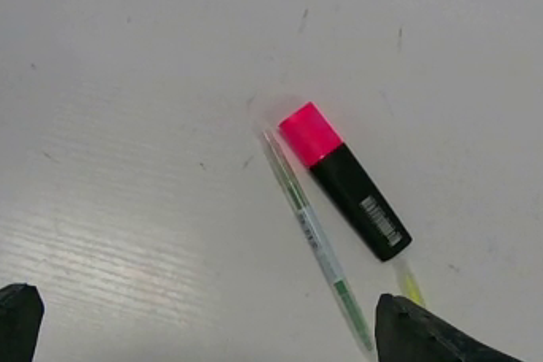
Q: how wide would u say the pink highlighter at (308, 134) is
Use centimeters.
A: 2.6 cm
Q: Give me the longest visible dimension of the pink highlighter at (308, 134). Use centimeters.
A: 10.3 cm
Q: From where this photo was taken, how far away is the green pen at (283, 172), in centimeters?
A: 37.6 cm
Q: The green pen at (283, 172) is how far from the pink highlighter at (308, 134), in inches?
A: 1.1 in
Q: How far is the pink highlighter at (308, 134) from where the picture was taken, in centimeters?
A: 36.9 cm
